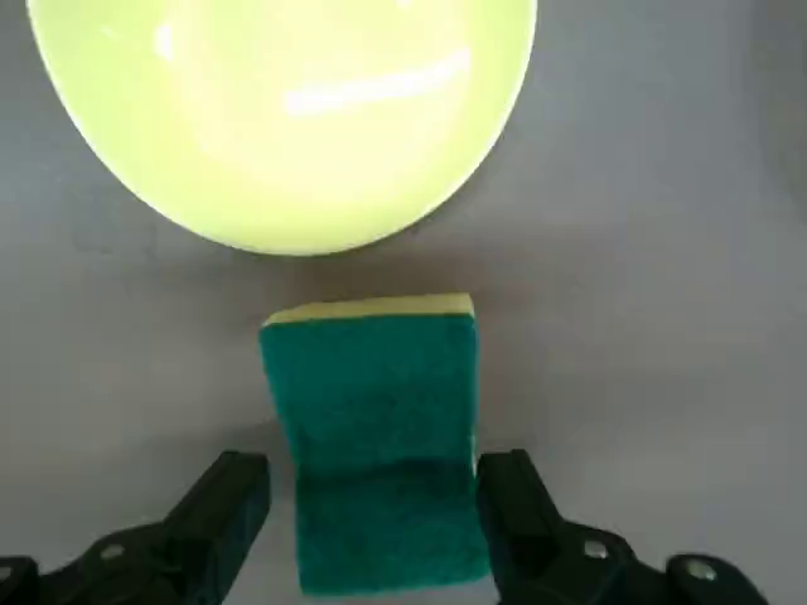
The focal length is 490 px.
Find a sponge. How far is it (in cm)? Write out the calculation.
Location: (373, 377)
Edge pixels: (293, 452), (472, 438)
Size in the image = √((472 − 293)² + (452 − 438)²) = 180 px
Real size ≈ 5.9 cm
Distance from the camera = focal length × real size / size in the image = 490 × 5.9 / 180 = 16.1 cm
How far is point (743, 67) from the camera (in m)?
0.159
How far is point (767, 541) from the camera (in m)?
0.202
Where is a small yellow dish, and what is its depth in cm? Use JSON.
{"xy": [284, 126], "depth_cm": 15.7}
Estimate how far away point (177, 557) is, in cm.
9.5
